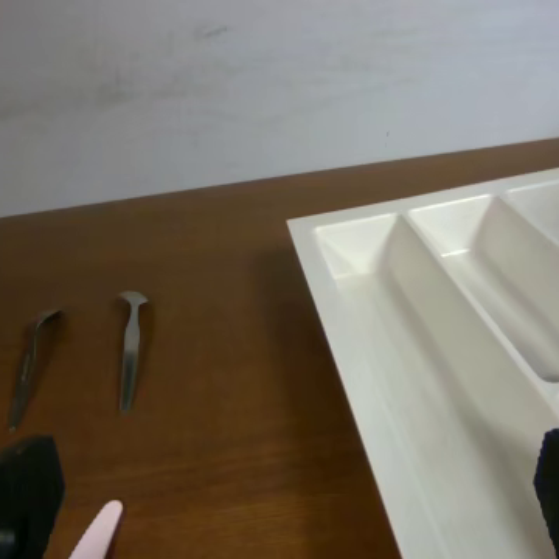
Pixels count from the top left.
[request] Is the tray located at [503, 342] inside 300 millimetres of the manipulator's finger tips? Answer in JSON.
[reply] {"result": true}
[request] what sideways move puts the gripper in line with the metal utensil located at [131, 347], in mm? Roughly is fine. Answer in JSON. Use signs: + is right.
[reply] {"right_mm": -129}
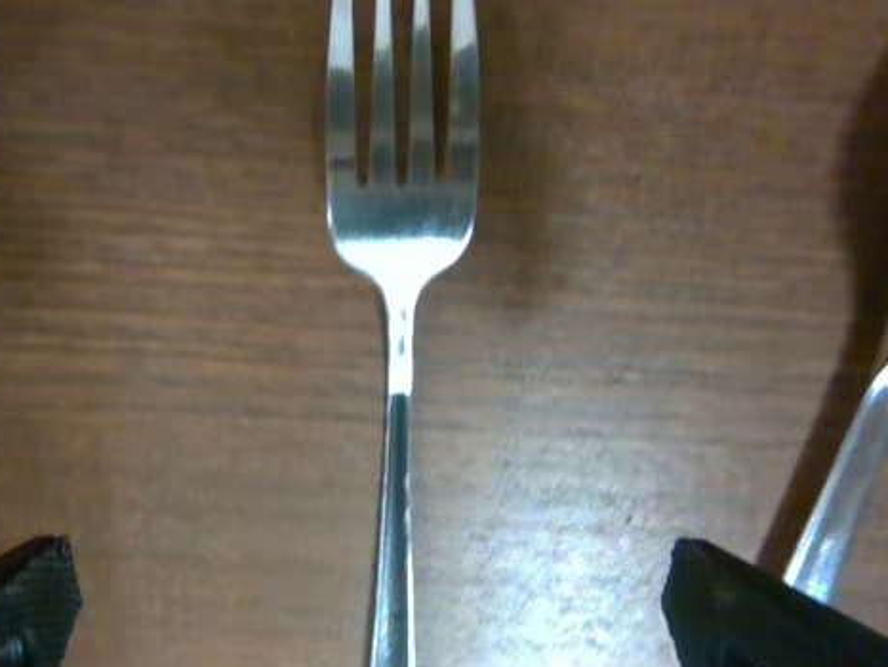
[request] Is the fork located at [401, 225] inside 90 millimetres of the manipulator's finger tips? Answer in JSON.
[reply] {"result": true}
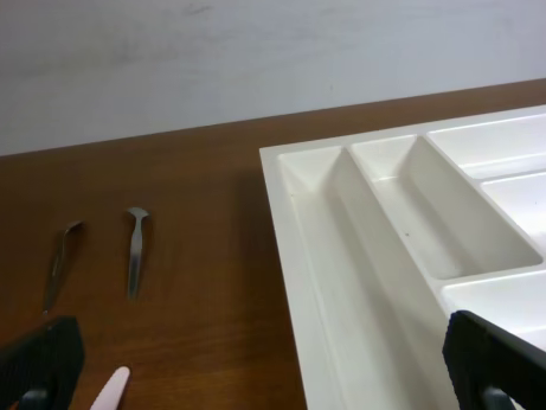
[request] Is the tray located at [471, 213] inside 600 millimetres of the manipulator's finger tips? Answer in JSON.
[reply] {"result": true}
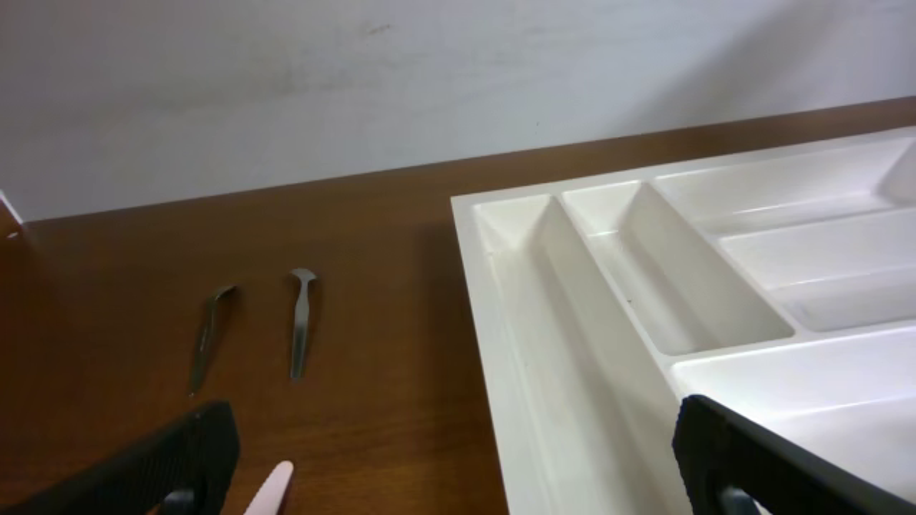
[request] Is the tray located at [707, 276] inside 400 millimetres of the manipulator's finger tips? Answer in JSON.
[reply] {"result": true}
